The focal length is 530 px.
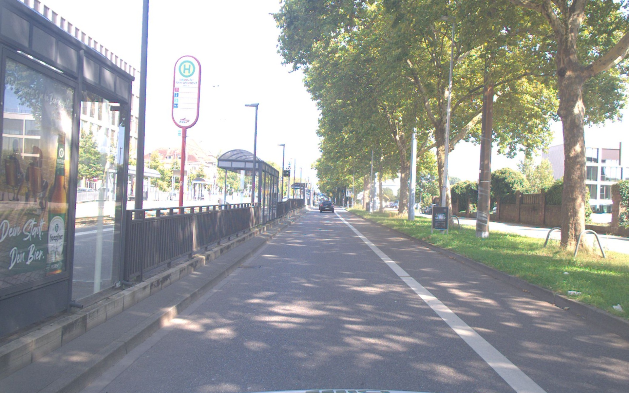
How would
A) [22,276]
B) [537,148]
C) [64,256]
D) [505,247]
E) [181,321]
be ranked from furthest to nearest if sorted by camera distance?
[537,148]
[505,247]
[181,321]
[64,256]
[22,276]

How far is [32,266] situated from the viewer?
4475 millimetres

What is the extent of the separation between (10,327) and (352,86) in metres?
28.2

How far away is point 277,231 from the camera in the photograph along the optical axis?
23.4 meters

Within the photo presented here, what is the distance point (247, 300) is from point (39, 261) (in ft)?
12.9

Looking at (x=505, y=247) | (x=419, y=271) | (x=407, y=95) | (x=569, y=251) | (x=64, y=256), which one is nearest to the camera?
(x=64, y=256)

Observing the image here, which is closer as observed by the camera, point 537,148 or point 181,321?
point 181,321

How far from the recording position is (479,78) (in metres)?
25.1

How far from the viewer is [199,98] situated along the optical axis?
34.4 feet

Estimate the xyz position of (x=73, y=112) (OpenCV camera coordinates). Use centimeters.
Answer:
(-237, -75, 509)

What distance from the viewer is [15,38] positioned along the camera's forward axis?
4150 mm

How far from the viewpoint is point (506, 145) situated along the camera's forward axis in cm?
4316

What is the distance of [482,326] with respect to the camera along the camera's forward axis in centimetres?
663

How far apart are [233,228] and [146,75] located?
7.68m

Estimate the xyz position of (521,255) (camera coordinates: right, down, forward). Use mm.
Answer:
(5439, 1601, 14244)

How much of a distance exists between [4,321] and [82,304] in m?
1.59

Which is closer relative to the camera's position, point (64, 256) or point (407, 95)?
point (64, 256)

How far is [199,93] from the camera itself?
34.3 ft

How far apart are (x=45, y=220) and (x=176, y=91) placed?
248 inches

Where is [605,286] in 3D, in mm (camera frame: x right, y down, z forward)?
(4990, 1546, 9226)

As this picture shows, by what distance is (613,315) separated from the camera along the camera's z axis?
266 inches

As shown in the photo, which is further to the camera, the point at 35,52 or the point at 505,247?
the point at 505,247

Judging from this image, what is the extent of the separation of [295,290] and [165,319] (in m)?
3.15
